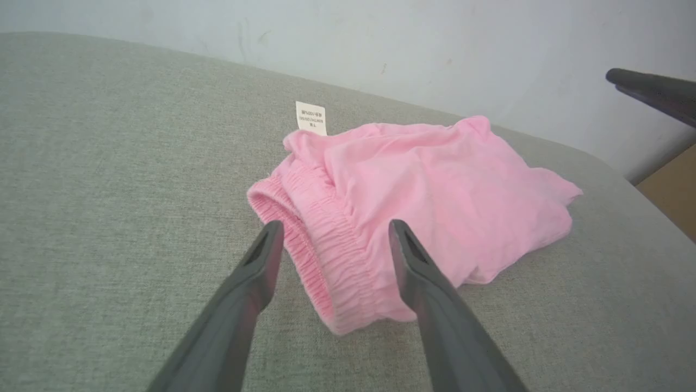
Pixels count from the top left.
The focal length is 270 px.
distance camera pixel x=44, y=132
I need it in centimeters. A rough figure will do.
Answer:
Somewhere near 18 centimeters.
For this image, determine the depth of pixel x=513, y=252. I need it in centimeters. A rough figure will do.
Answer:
About 18 centimeters from the camera.
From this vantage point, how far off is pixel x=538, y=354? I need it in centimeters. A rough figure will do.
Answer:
Maybe 17 centimeters.
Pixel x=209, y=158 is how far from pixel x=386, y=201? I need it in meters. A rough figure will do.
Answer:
Best guess: 0.13 meters.
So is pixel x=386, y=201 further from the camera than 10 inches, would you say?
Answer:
nope
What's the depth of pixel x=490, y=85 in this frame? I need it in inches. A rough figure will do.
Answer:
The camera is 23 inches from pixel x=490, y=85.
